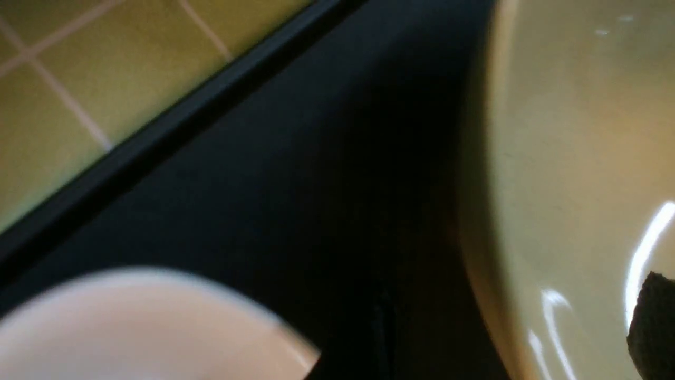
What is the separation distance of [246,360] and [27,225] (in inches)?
2.74

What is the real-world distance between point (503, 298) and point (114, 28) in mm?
135

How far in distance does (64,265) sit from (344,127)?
0.330 ft

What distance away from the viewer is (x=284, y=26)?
0.542ft

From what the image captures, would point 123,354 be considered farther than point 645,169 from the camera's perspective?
No

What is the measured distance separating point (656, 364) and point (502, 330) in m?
0.029

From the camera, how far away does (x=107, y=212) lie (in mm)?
140

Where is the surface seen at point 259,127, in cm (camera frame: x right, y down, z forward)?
(-2.7, -2.3, 16.2)

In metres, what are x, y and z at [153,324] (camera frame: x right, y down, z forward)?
(-0.043, 0.030, 0.111)

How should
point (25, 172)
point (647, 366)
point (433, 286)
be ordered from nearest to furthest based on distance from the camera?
point (647, 366) < point (25, 172) < point (433, 286)

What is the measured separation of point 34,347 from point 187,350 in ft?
0.106

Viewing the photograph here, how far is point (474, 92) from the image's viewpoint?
0.361 ft

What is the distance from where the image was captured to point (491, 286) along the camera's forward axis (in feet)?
0.351

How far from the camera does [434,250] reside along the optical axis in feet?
0.628

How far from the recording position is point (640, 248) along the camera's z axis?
0.678 feet

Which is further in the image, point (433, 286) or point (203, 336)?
point (433, 286)

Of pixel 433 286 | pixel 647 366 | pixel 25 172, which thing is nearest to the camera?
pixel 647 366

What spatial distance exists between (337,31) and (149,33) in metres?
0.066

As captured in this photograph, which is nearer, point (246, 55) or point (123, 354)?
point (123, 354)

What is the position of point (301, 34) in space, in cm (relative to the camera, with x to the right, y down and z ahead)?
(-1.3, -5.7, 16.9)

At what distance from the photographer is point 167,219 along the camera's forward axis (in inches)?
5.78

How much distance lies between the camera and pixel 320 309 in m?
0.167

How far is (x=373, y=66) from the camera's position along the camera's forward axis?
185mm
